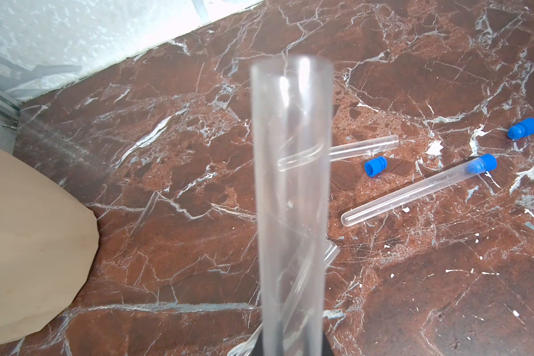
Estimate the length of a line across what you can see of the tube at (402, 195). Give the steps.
True span ~ 16.0 cm
Edge pixels: (341, 220), (495, 159)
Span in pixels = sqrt((495 - 341)**2 + (220 - 159)**2) = 166 px
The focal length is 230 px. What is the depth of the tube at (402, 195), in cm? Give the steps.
Depth = focal length * true span / span in pixels = 230 * 16.0 / 166 = 22.2 cm
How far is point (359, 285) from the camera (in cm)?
21.5
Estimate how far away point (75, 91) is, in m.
0.391
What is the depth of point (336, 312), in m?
0.210
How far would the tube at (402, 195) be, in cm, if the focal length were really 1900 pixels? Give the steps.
Depth = focal length * true span / span in pixels = 1900 * 16.0 / 166 = 183.1 cm
